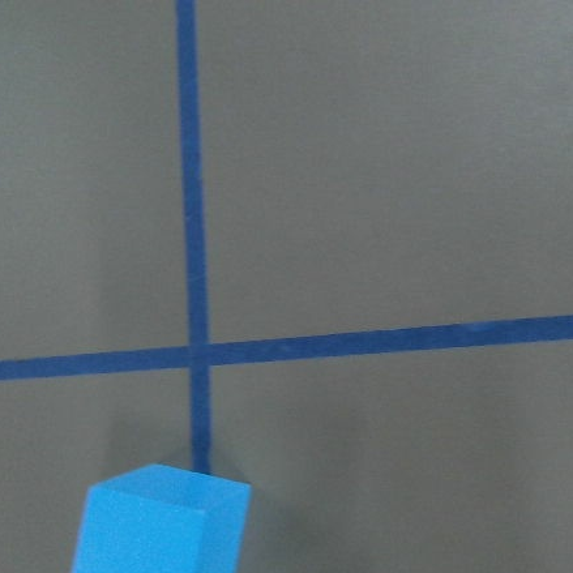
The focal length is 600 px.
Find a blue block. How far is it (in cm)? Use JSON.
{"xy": [161, 531], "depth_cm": 22.2}
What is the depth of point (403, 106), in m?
0.266
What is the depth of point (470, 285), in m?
0.255
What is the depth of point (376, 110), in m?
0.269
